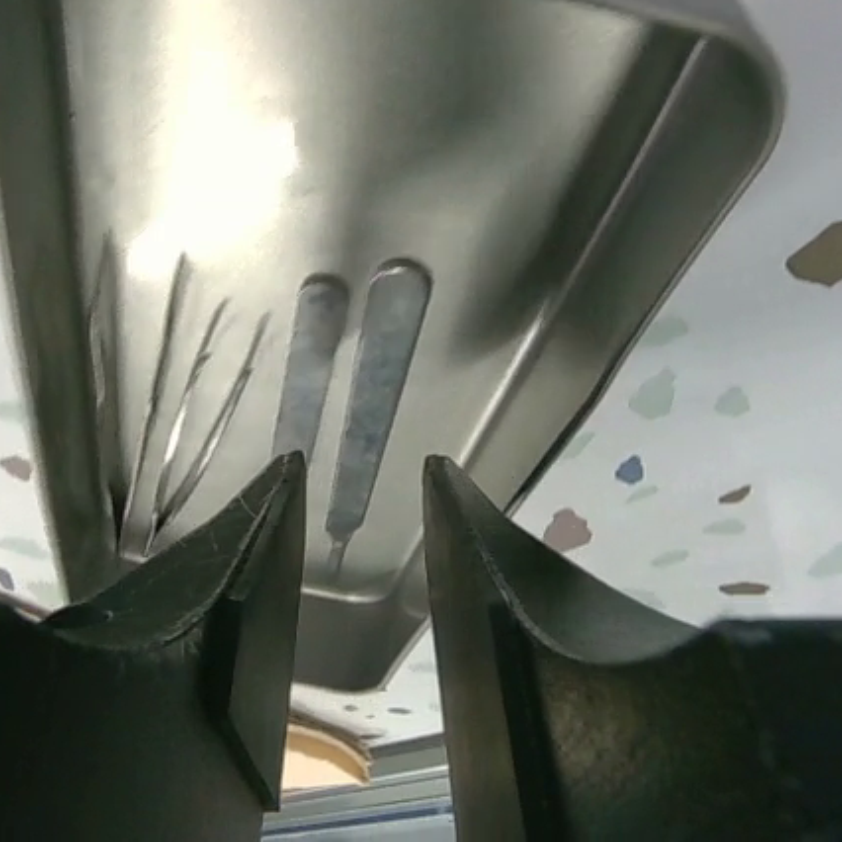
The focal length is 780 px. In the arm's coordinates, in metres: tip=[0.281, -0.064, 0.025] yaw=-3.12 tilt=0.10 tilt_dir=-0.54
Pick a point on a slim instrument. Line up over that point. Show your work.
Slim instrument: pixel (378, 368)
Spot straight below the gripper: (371, 392)
Error right in the picture ≈ 0.001 m
Error up in the picture ≈ 0.008 m
Picture right, in the arm's axes = (cos(yaw), sin(yaw)) = (cos(-3.12), sin(-3.12)) = (-1.000, -0.022)
Picture up, in the arm's axes = (-sin(yaw), cos(yaw)) = (0.022, -1.000)
Move = error right × picture right + error up × picture up = 0.001 × (-1.000, -0.022) + 0.008 × (0.022, -1.000) = (-0.001, -0.008) m
Target = tip + move = (0.281, -0.064) + (-0.001, -0.008) = (0.280, -0.072) m
Distance to move = √((-0.001)² + (-0.008)²) = 0.008 m
Lined up before moving (within 0.02 m)? 0.008 < 0.02, so yes
